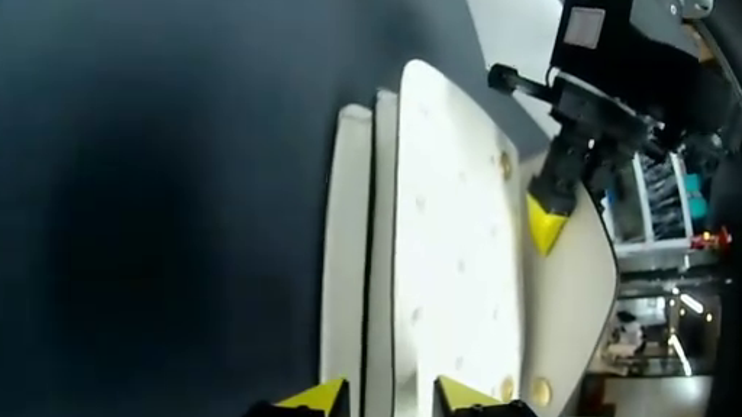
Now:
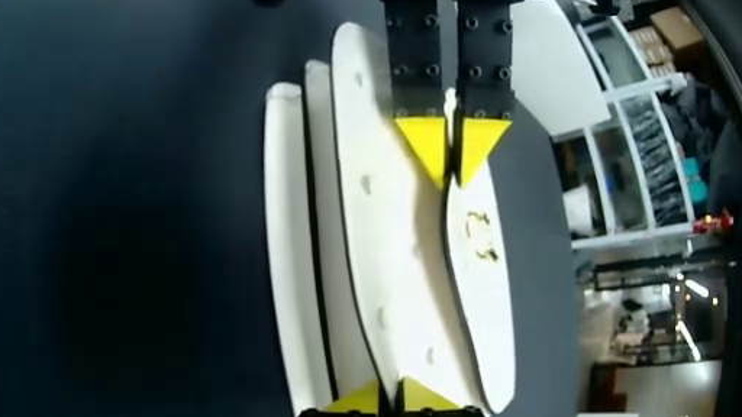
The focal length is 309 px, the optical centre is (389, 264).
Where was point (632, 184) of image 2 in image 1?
[633, 196]
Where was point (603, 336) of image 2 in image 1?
[597, 346]
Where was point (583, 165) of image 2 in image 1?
hidden
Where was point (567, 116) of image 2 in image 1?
hidden
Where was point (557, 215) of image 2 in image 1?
hidden
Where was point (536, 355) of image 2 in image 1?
hidden
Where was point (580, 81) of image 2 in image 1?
hidden
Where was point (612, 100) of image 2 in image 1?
hidden
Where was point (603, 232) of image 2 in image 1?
hidden
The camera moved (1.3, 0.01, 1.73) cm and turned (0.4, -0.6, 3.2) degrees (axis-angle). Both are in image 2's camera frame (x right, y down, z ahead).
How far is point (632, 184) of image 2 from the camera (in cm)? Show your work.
In image 1: (633, 196)
Lens distortion: too large to triangulate
Depth by eye ≈ 197.2 cm
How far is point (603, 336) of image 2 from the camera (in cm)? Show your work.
In image 1: (597, 346)
Lens distortion: too large to triangulate
Depth by eye ≈ 356.1 cm
